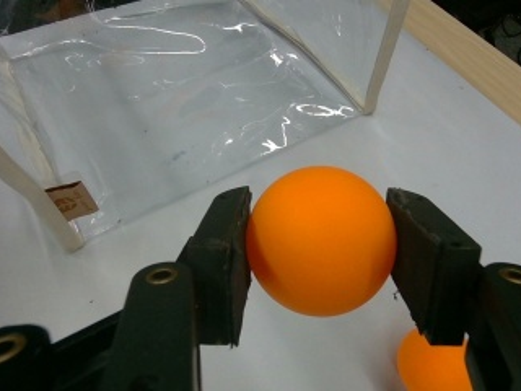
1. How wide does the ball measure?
~1.3 inches
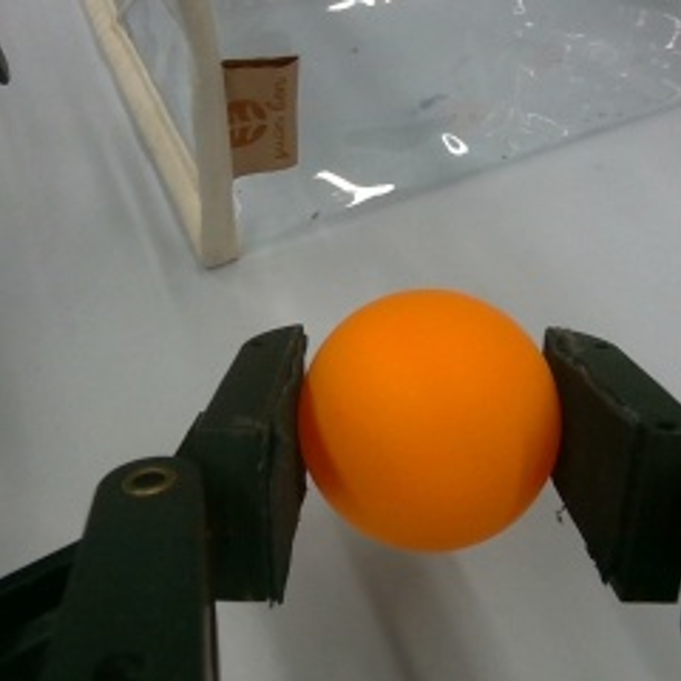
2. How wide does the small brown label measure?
~0.6 inches
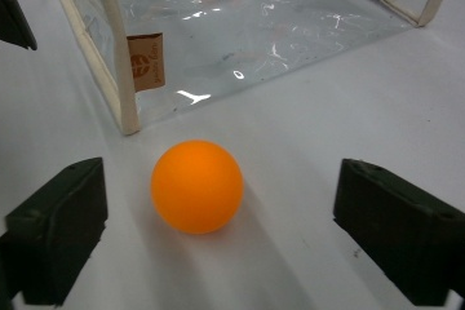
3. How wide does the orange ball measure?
~1.5 inches
